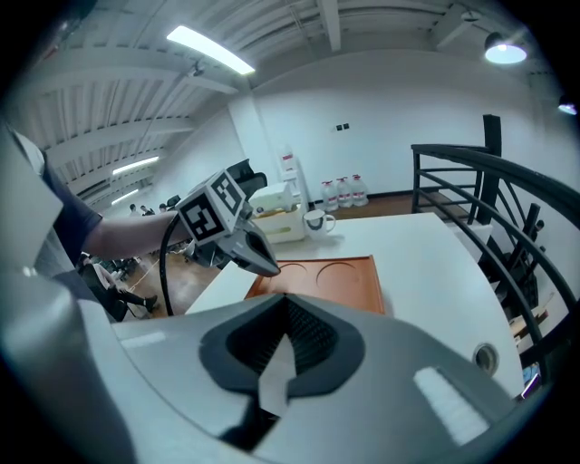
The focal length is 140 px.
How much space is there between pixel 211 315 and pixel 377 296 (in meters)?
0.229

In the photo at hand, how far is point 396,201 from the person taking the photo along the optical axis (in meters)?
1.973

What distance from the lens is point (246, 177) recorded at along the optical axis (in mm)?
1185

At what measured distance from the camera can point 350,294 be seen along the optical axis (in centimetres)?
21.0

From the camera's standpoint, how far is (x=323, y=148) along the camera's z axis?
211.8 centimetres

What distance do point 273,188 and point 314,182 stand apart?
2.205 meters

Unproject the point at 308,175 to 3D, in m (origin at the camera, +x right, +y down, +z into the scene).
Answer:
(0.391, -1.007, 2.429)

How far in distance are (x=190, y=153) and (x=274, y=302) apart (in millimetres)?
4226

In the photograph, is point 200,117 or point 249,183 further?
point 200,117

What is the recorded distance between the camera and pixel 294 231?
18.65 inches

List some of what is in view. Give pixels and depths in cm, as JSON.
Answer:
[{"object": "box", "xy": [331, 275], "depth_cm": 25.8}]

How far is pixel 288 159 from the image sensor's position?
2148 millimetres

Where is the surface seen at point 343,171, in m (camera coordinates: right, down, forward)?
(0.990, -1.017, 2.204)

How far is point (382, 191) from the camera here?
83.58 inches

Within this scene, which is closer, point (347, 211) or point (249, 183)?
point (249, 183)

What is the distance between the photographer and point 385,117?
151.3cm

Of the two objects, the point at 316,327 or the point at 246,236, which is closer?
the point at 316,327

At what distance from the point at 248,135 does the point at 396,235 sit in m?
2.786
